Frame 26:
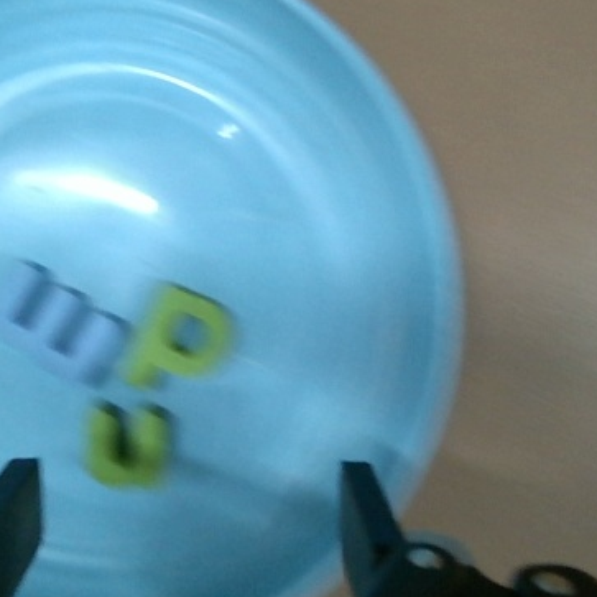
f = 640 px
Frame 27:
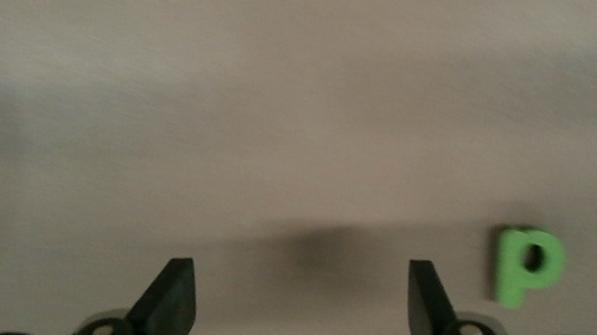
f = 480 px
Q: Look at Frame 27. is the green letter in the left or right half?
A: Right
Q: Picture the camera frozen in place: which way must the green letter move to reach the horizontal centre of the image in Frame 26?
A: Right
